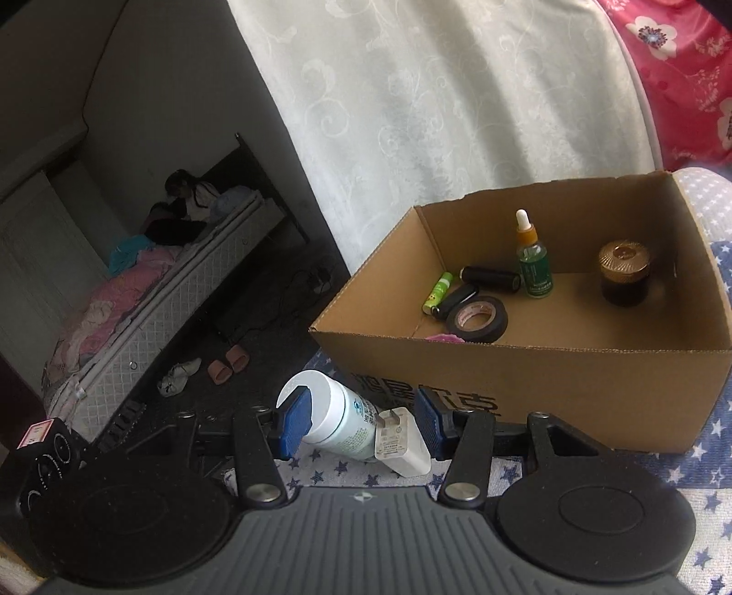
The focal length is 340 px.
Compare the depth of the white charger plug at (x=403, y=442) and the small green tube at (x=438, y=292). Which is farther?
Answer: the small green tube
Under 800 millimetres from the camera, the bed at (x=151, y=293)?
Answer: no
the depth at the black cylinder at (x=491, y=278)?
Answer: about 369 millimetres
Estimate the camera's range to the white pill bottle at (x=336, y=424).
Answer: about 215 millimetres
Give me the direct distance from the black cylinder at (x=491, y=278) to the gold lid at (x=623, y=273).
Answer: about 157 millimetres
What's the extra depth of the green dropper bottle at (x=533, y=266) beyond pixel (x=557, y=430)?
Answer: about 230 millimetres
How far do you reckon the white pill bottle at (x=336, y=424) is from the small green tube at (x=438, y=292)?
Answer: about 237 millimetres
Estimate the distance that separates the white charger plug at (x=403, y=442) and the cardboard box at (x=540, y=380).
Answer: about 108 millimetres
